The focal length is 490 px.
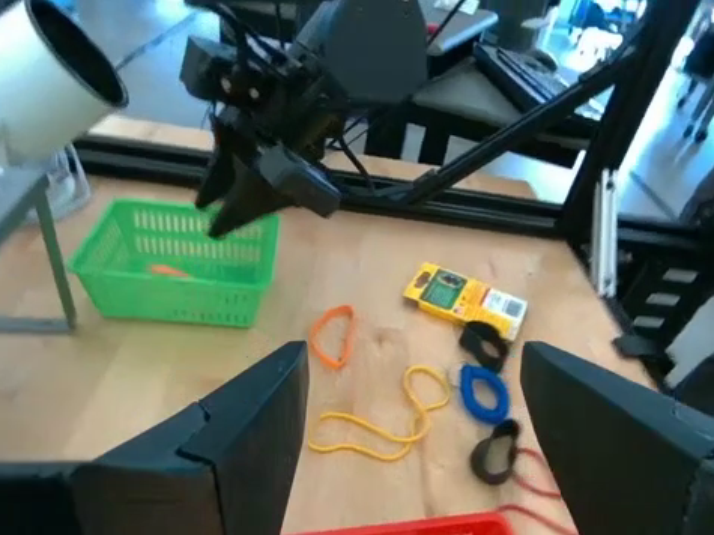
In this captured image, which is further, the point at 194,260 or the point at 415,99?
the point at 415,99

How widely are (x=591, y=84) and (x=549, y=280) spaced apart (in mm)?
219

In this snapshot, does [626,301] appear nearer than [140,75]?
Yes

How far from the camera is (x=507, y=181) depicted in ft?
2.509

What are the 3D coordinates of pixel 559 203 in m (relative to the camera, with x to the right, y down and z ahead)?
(0.286, -0.090, 0.675)

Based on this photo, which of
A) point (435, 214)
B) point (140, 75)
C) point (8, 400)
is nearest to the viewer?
point (8, 400)

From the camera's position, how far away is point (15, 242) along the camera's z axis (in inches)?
18.49

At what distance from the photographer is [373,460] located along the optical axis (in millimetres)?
338

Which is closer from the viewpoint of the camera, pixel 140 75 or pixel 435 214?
pixel 435 214

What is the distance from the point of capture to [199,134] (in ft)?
2.350

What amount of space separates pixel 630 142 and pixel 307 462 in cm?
49.9

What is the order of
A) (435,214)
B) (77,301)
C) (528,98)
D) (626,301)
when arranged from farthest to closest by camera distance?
(528,98) > (626,301) > (435,214) > (77,301)

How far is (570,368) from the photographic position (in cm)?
8.7

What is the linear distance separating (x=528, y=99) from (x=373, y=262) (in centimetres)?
50.8

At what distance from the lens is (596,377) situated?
8.3 centimetres

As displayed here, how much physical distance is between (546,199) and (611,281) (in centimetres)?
23.0

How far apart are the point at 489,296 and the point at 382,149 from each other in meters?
0.491

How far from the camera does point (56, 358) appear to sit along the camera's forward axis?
369 mm

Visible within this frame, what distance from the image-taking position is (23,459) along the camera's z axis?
304mm

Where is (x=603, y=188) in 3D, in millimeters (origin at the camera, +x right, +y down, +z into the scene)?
(296, -95, 573)

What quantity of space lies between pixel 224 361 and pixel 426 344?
0.175m

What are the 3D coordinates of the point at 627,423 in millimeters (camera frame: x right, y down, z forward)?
(39, 22, 68)

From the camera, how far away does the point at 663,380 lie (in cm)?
44.5
